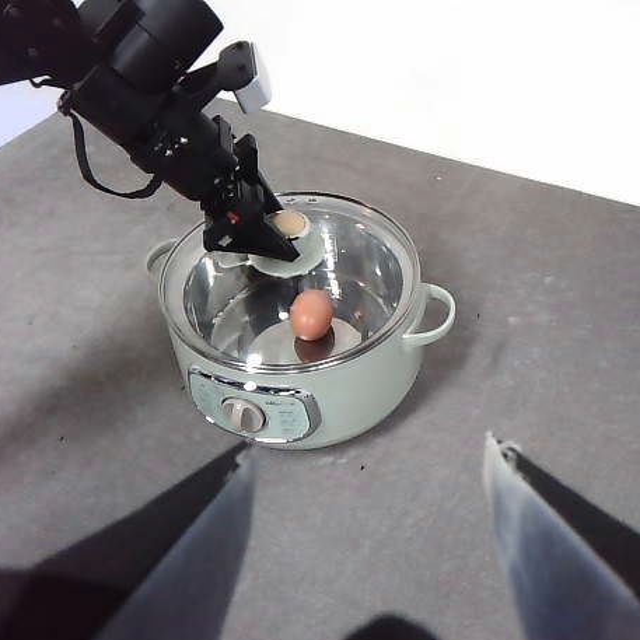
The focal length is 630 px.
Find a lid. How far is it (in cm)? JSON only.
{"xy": [226, 307], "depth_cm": 65.0}
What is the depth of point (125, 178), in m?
0.899
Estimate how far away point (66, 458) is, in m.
0.607
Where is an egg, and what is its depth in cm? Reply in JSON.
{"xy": [312, 307], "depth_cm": 62.1}
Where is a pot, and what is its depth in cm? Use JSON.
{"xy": [282, 391], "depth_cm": 51.7}
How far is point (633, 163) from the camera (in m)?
0.822
